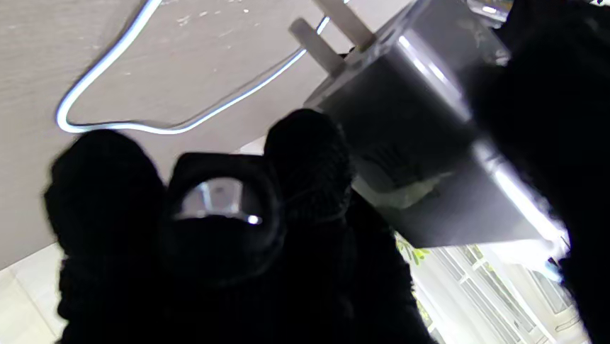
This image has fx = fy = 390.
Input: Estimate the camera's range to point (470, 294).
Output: 876 millimetres.
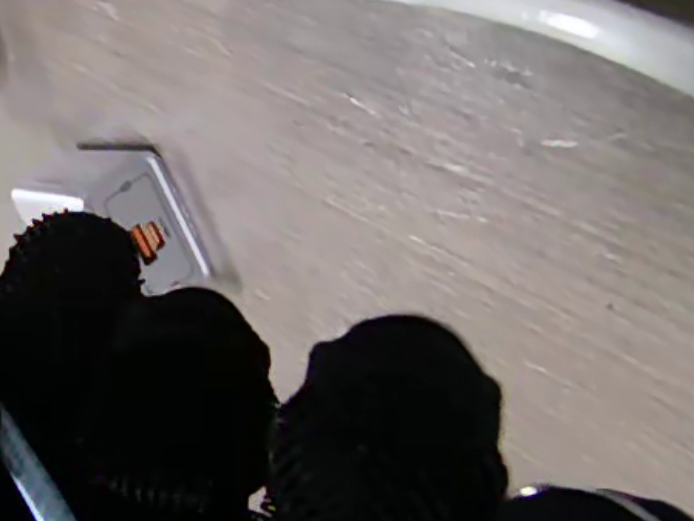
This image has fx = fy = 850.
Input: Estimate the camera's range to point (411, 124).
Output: 169 millimetres.
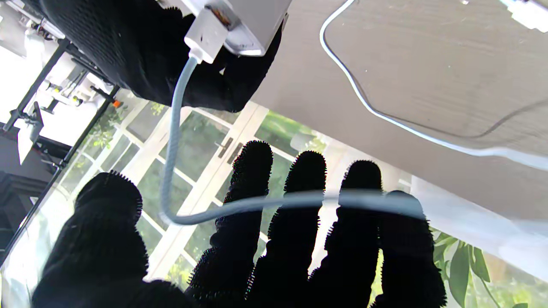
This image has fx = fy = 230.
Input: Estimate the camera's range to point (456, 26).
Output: 174 millimetres.
